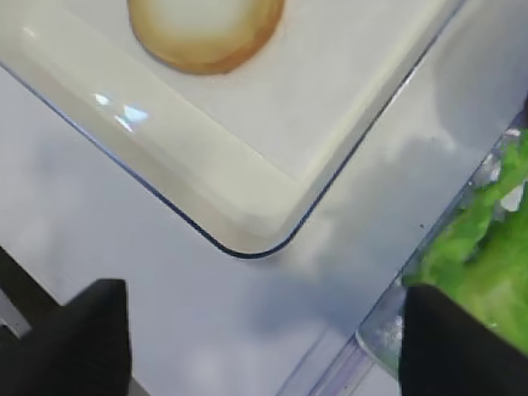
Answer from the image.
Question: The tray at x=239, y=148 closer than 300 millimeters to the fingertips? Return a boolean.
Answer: True

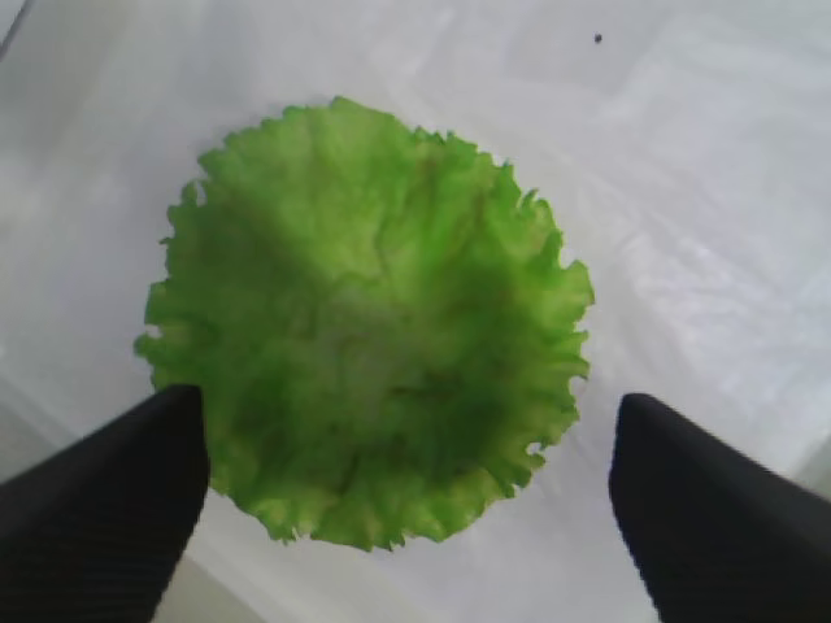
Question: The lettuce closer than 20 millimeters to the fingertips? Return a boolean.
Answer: False

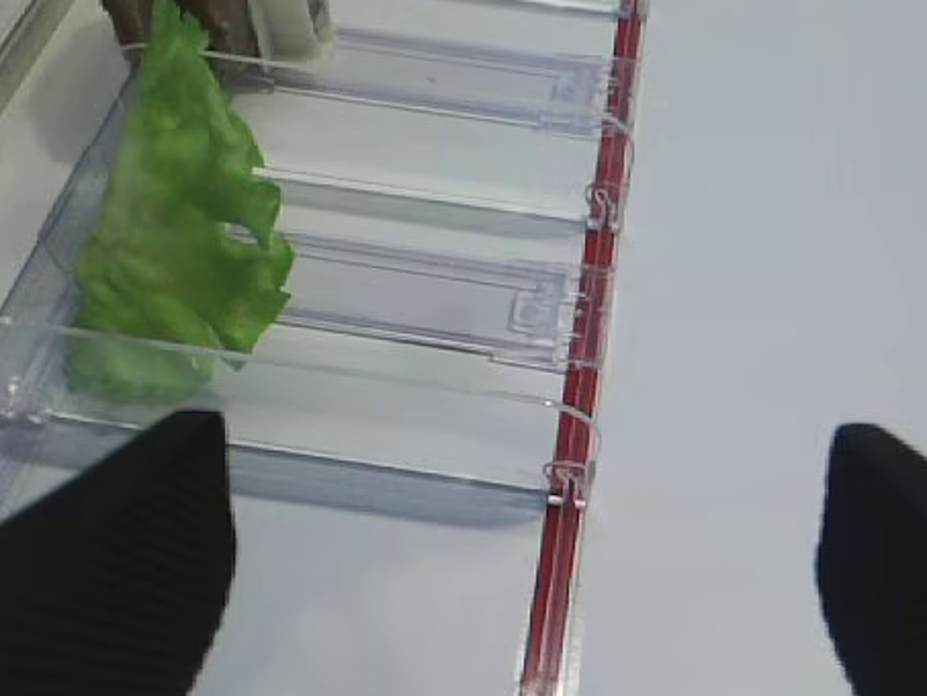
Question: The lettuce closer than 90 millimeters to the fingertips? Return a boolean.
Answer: False

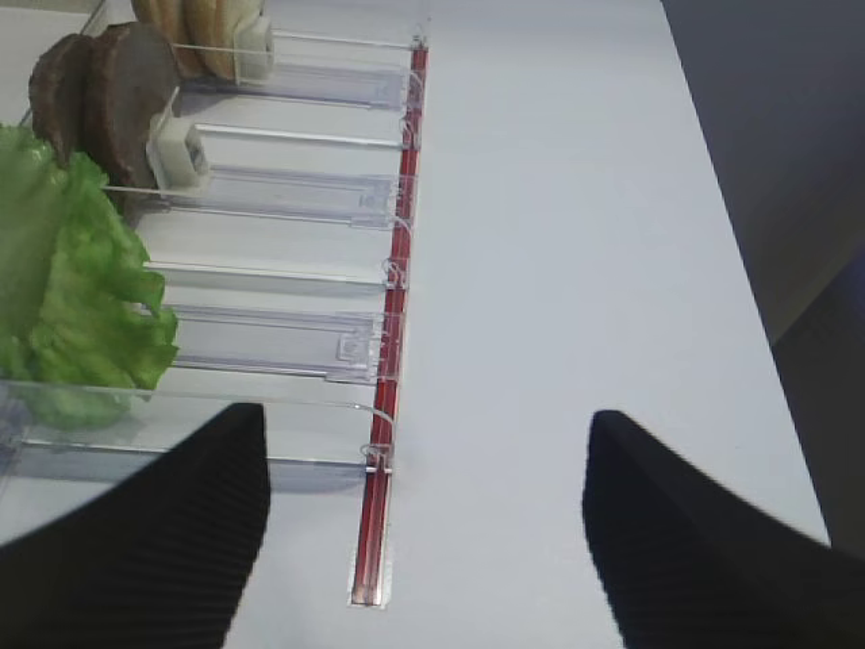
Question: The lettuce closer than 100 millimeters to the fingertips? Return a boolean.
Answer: False

